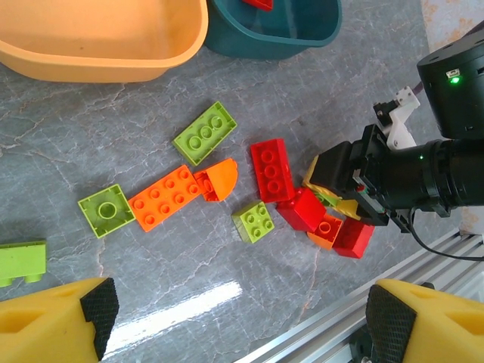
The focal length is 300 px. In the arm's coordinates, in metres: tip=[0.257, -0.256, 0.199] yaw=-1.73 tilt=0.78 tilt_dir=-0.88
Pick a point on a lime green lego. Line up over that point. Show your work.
Lime green lego: pixel (207, 131)
Where the gripper would land: (122, 244)
Gap right in the image ≈ 0.074 m
Gap up in the image ≈ 0.104 m
Image right, in the arm's axes = (cos(yaw), sin(yaw)) = (cos(-1.73), sin(-1.73)) = (-0.159, -0.987)
Image up, in the arm's axes = (-sin(yaw), cos(yaw)) = (0.987, -0.159)
Move = gap right · image right + gap up · image up = 0.074 · (-0.159, -0.987) + 0.104 · (0.987, -0.159) = (0.091, -0.090) m
Goal = tip + move = (0.257, -0.256) + (0.091, -0.090) = (0.348, -0.346) m
Length of the move = √(0.091² + (-0.090)²) = 0.128 m
Lined up before moving (within 0.02 m)? 0.128 ≥ 0.02, so no
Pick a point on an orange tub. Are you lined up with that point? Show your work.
Orange tub: pixel (59, 41)
Where the gripper would land: (122, 244)
Gap right in the image ≈ -0.055 m
Gap up in the image ≈ 0.163 m
Image right, in the arm's axes = (cos(yaw), sin(yaw)) = (cos(-1.73), sin(-1.73)) = (-0.159, -0.987)
Image up, in the arm's axes = (-sin(yaw), cos(yaw)) = (0.987, -0.159)
Move = gap right · image right + gap up · image up = -0.055 · (-0.159, -0.987) + 0.163 · (0.987, -0.159) = (0.170, 0.028) m
Goal = tip + move = (0.257, -0.256) + (0.170, 0.028) = (0.427, -0.228) m
Length of the move = √(0.170² + 0.028²) = 0.172 m
Lined up (within 0.02 m)? 0.172 ≥ 0.02, so no
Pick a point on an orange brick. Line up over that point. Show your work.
Orange brick: pixel (156, 203)
Where the gripper would land: (122, 244)
Gap right in the image ≈ 0.025 m
Gap up in the image ≈ 0.033 m
Image right, in the arm's axes = (cos(yaw), sin(yaw)) = (cos(-1.73), sin(-1.73)) = (-0.159, -0.987)
Image up, in the arm's axes = (-sin(yaw), cos(yaw)) = (0.987, -0.159)
Move = gap right · image right + gap up · image up = 0.025 · (-0.159, -0.987) + 0.033 · (0.987, -0.159) = (0.029, -0.030) m
Goal = tip + move = (0.257, -0.256) + (0.029, -0.030) = (0.286, -0.286) m
Length of the move = √(0.029² + (-0.030)²) = 0.042 m
Lined up before moving (within 0.02 m)? 0.042 ≥ 0.02, so no
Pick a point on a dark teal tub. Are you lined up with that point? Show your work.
Dark teal tub: pixel (243, 30)
Where the gripper would land: (122, 244)
Gap right in the image ≈ 0.079 m
Gap up in the image ≈ 0.179 m
Image right, in the arm's axes = (cos(yaw), sin(yaw)) = (cos(-1.73), sin(-1.73)) = (-0.159, -0.987)
Image up, in the arm's axes = (-sin(yaw), cos(yaw)) = (0.987, -0.159)
Move = gap right · image right + gap up · image up = 0.079 · (-0.159, -0.987) + 0.179 · (0.987, -0.159) = (0.164, -0.106) m
Goal = tip + move = (0.257, -0.256) + (0.164, -0.106) = (0.421, -0.362) m
Length of the move = √(0.164² + (-0.106)²) = 0.195 m
Lined up (within 0.02 m)? 0.195 ≥ 0.02, so no
